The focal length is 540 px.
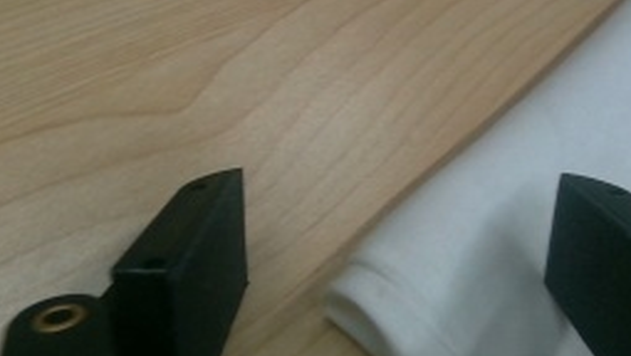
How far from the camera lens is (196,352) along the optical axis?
0.232 feet

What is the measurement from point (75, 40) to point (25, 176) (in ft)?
0.128

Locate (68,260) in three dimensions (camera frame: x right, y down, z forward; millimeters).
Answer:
(-46, 16, 104)

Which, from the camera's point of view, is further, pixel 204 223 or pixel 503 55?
pixel 503 55

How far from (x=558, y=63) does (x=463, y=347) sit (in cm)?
10.3

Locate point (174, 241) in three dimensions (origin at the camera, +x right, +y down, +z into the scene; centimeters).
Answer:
(-1.8, 0.8, 7.1)

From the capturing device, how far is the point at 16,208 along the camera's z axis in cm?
10.7

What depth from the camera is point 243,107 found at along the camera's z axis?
0.131 m

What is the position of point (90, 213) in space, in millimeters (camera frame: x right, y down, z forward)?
(-44, 7, 109)

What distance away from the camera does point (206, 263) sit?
0.074 metres

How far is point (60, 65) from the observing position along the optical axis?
12.7 cm

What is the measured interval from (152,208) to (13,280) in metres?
0.027

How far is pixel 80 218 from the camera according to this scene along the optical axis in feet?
0.356

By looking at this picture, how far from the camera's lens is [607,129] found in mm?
138

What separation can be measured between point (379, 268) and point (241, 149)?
4.2 centimetres

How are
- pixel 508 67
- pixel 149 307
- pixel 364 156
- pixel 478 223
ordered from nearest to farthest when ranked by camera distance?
pixel 149 307 → pixel 478 223 → pixel 364 156 → pixel 508 67

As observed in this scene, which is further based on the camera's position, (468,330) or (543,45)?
(543,45)

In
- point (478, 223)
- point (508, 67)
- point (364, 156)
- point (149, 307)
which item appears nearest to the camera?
point (149, 307)

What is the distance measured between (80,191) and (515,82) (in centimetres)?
11.8

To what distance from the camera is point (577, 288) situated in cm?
8.4

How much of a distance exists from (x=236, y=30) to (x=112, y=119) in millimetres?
42

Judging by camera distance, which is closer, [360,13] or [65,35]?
[65,35]

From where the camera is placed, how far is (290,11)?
0.152m
